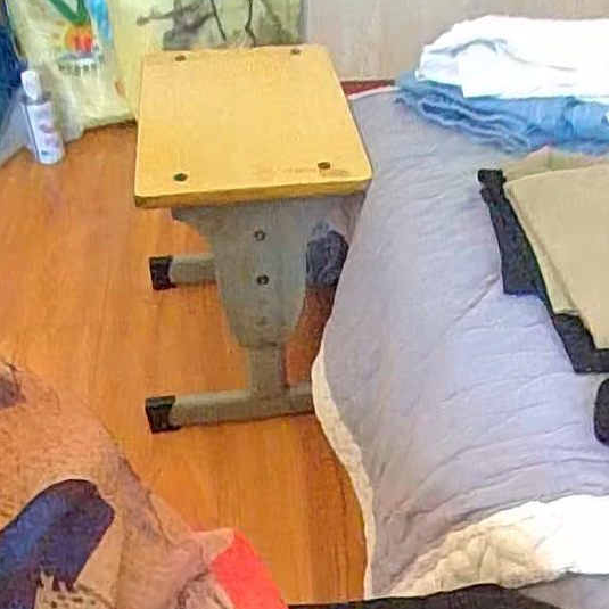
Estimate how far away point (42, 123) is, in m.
1.43
